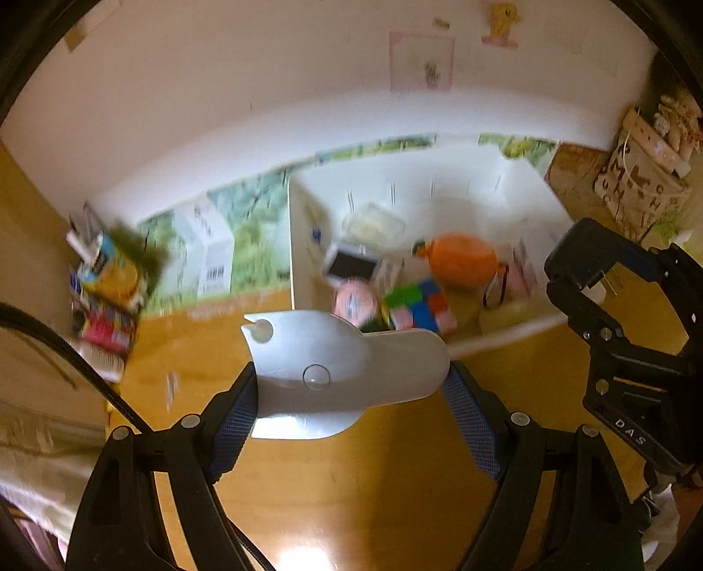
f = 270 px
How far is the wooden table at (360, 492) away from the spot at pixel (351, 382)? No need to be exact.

~0.20 metres.

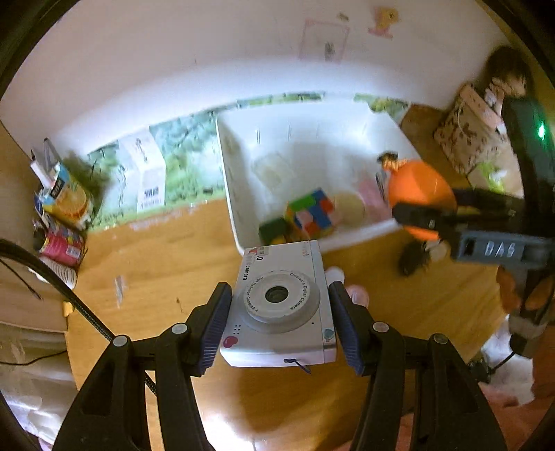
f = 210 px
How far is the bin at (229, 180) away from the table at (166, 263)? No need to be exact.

~0.16 metres.

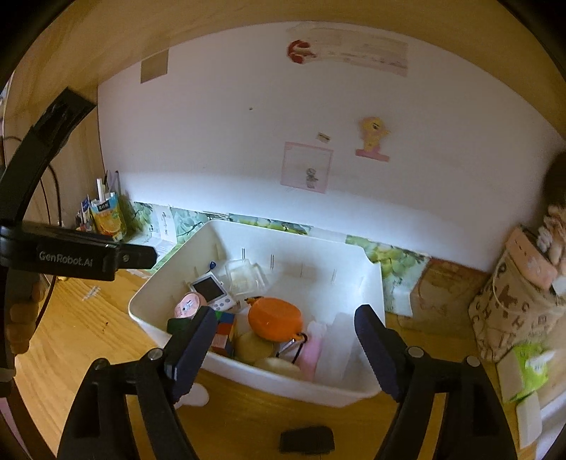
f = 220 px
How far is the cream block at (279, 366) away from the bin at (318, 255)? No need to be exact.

~0.20 metres.

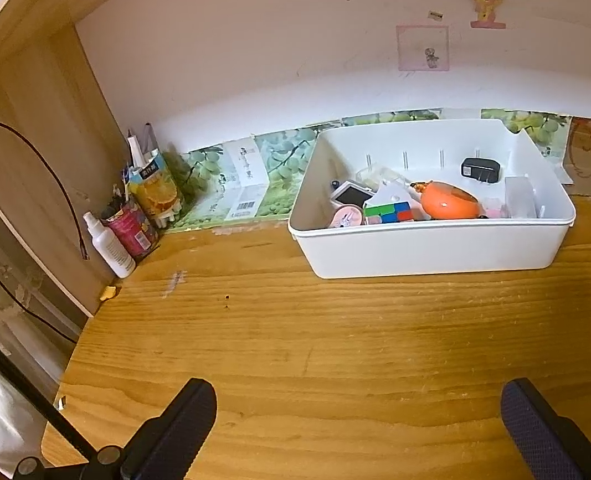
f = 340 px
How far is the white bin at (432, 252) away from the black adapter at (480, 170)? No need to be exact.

~0.21 metres.

